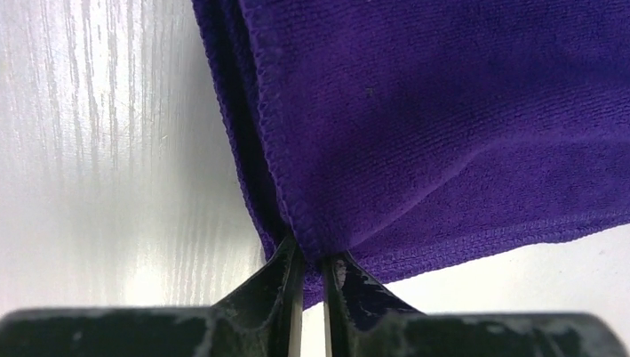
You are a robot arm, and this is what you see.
The distance from the camera to the point at <514, 289> is 21 cm.
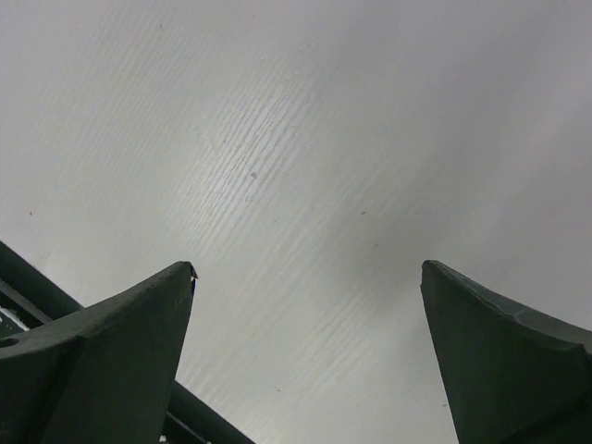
The distance from the camera to the point at <208, 170> is 25 cm.
